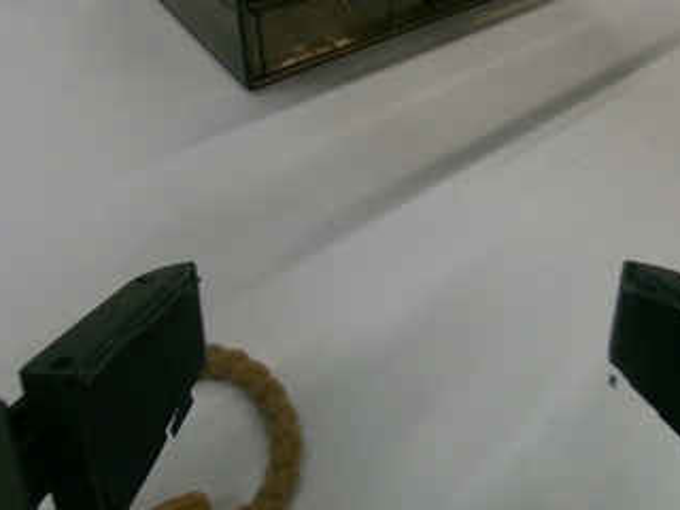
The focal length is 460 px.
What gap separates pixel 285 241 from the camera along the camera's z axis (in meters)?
0.16

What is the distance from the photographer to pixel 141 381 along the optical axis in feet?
0.23

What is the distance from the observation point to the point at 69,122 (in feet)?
0.62

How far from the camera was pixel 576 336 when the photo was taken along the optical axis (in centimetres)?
14.7

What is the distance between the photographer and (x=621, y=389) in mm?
138

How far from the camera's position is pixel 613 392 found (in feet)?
0.45

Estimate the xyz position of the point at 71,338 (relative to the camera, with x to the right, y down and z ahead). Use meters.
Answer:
(-0.038, 0.012, 0.066)

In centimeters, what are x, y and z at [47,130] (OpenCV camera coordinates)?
(-11.4, -4.9, 18.4)

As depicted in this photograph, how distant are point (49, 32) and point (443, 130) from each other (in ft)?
0.62

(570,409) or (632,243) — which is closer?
(570,409)

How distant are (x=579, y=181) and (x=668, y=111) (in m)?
0.08

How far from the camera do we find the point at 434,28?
24.5cm

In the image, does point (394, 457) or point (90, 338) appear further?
point (394, 457)

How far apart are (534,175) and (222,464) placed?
157mm

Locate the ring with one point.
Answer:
(264,419)

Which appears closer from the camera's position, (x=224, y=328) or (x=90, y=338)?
(x=90, y=338)

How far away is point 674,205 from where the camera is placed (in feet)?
0.60

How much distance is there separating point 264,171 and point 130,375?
122 mm
